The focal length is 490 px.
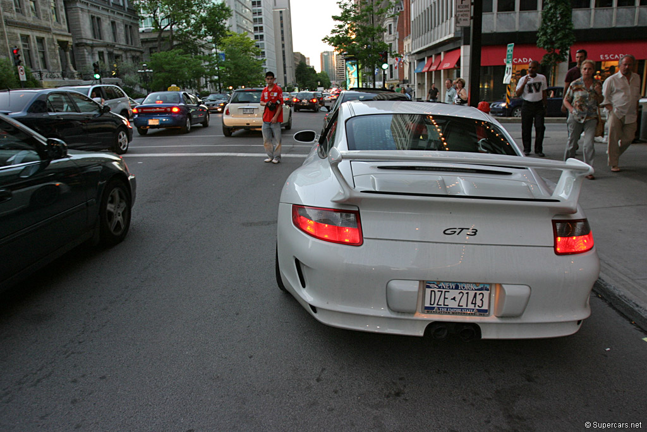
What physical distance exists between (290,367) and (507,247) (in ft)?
4.70

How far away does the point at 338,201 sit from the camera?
8.74ft

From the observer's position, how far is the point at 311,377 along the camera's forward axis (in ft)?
9.27

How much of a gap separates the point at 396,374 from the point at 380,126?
6.59 ft

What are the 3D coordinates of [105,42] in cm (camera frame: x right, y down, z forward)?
(-2904, -2303, 6469)

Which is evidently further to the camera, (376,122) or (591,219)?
(591,219)

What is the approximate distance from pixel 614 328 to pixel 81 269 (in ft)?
14.8

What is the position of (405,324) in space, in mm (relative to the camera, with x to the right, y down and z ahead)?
(455, 605, 2705)

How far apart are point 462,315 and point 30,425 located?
2.27 m

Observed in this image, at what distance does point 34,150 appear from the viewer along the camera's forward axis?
4.21 meters

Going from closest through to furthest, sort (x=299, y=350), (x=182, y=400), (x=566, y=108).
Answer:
(x=182, y=400) < (x=299, y=350) < (x=566, y=108)

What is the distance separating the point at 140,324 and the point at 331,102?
54.2 m

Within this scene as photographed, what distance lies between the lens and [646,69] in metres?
34.6

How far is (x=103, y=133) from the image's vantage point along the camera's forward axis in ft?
38.9

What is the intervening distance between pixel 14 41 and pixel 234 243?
52751mm

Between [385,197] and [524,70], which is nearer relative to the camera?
[385,197]

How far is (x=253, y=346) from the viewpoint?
315cm

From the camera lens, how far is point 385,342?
3242mm

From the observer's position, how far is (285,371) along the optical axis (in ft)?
9.45

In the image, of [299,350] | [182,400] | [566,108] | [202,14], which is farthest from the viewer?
[202,14]

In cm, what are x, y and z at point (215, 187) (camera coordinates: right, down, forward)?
(-187, -49, 844)

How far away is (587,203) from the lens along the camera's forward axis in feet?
21.3

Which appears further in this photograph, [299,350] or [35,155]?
[35,155]
